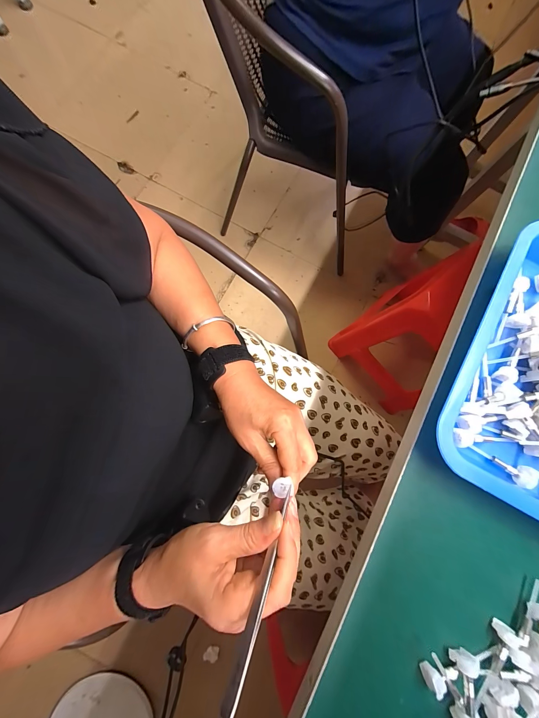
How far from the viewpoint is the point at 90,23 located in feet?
4.43

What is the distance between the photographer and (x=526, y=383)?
259 millimetres

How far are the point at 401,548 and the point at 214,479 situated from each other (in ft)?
0.74

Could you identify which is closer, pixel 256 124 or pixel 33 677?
pixel 256 124

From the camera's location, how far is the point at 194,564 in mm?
201

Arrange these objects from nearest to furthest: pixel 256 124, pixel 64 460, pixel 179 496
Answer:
pixel 64 460 → pixel 179 496 → pixel 256 124

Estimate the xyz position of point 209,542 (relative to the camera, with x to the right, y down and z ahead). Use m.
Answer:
(-0.046, 0.142, 0.206)

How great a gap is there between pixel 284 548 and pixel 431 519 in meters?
0.15

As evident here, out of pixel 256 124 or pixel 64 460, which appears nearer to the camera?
pixel 64 460

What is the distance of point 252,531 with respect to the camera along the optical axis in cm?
20.8

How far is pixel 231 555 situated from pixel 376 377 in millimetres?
814

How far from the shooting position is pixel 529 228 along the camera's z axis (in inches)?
9.97

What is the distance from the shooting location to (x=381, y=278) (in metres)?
1.08

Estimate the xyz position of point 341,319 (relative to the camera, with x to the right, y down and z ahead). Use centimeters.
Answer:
(28.7, -15.6, 106.5)

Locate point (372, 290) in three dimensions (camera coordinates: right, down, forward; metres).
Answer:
(0.416, -0.277, 1.081)

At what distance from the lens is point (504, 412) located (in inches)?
9.47

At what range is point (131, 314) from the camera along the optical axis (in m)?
0.26

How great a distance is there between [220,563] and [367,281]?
108.4 cm

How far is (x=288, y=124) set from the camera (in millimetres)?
717

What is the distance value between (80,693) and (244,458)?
104.2 centimetres

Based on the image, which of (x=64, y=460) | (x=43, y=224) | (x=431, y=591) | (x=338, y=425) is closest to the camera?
(x=43, y=224)

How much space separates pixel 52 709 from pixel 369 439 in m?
1.24

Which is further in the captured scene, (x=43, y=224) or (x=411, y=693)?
(x=411, y=693)
